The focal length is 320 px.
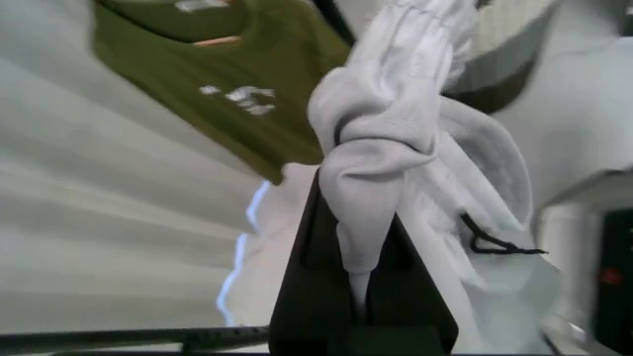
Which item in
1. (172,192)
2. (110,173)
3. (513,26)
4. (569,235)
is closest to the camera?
(569,235)

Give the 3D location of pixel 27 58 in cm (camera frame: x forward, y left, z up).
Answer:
(78.1, 71.1, 30.1)

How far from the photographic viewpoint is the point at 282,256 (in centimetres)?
135.4

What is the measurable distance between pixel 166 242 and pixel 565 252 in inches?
46.86

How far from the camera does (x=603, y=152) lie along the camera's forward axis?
0.92 metres

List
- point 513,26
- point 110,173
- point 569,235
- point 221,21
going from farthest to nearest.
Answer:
point 110,173
point 513,26
point 569,235
point 221,21

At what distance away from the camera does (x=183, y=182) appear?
118.0 centimetres

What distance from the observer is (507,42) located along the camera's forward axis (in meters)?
0.84

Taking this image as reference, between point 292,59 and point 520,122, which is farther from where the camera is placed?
point 520,122

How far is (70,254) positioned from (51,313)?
0.17 meters

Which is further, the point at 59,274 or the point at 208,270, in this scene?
the point at 208,270

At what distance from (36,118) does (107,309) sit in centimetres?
61.5

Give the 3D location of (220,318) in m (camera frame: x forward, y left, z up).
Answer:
(1.380, 0.408, -0.601)

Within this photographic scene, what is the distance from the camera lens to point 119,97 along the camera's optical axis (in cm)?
96.8

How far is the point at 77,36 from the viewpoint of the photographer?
0.85 meters

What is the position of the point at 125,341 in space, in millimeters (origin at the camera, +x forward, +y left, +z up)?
(421, 252, -215)

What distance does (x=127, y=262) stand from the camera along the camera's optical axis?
1064mm

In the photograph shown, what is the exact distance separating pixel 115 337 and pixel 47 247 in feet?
2.16

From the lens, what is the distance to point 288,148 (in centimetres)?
69.9

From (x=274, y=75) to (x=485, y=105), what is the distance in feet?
2.72

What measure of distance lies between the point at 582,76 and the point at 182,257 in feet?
5.01

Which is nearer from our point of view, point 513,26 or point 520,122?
point 513,26

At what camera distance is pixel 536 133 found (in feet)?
3.38
